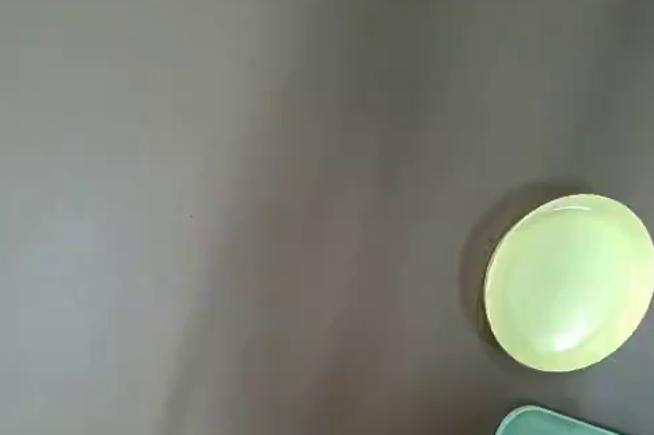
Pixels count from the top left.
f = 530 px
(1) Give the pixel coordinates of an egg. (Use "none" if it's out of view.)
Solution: none
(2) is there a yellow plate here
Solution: yes
